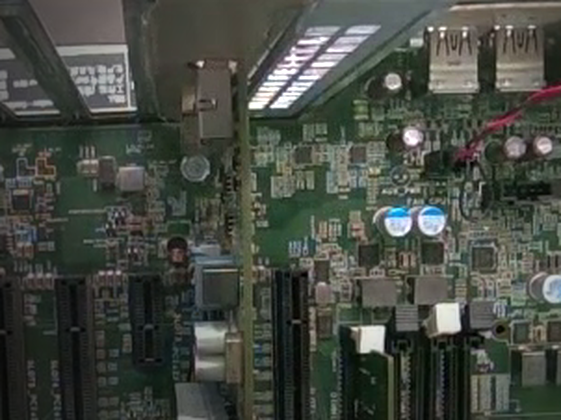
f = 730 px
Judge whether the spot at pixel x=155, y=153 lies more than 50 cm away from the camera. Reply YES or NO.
NO
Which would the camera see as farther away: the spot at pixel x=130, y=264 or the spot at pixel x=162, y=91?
spot at pixel x=130, y=264
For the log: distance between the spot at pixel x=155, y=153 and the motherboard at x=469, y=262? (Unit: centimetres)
9.7
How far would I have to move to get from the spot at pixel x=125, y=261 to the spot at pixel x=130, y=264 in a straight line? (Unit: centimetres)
0.2
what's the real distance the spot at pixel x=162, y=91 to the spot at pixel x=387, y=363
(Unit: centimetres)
8.9
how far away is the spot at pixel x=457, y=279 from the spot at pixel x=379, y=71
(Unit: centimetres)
6.4
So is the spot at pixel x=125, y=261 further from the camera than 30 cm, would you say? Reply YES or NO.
NO
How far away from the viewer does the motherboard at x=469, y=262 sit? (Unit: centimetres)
22.3
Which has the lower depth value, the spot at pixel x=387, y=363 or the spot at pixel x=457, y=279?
spot at pixel x=387, y=363
